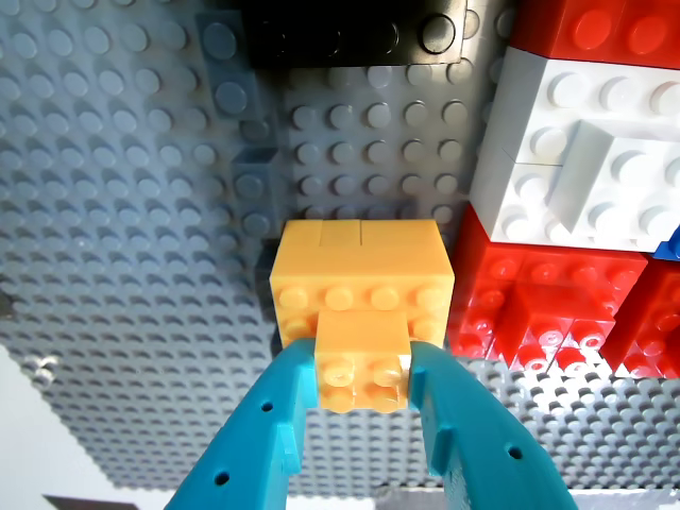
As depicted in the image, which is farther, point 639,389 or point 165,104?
point 639,389

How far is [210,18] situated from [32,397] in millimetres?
163

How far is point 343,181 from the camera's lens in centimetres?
8.5

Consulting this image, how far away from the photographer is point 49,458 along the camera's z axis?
17.3 centimetres

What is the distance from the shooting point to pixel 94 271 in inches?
4.11

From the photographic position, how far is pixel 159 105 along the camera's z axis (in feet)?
0.260

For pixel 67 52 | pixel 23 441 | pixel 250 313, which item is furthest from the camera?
pixel 23 441

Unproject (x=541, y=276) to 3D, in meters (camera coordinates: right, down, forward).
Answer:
(0.038, 0.004, 0.072)

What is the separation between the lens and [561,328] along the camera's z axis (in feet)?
0.225

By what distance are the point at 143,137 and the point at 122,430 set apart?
4.96 inches

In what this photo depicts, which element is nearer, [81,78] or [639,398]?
[81,78]

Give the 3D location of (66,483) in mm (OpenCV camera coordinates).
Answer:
(-140, 116, 188)

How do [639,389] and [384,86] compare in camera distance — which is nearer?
[384,86]

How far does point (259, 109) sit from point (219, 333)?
3.06 inches

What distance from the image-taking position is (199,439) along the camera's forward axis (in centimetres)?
15.0

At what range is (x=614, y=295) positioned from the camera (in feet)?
0.246

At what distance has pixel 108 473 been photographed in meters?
0.173

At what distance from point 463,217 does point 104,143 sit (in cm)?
8.4

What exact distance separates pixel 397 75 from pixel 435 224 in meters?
0.033

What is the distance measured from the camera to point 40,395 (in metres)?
0.143

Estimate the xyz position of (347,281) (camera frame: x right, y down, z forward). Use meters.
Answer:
(0.001, 0.005, 0.070)

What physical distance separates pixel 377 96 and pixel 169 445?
0.515 ft

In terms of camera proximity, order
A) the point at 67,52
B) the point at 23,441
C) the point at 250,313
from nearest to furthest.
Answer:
the point at 67,52 → the point at 250,313 → the point at 23,441
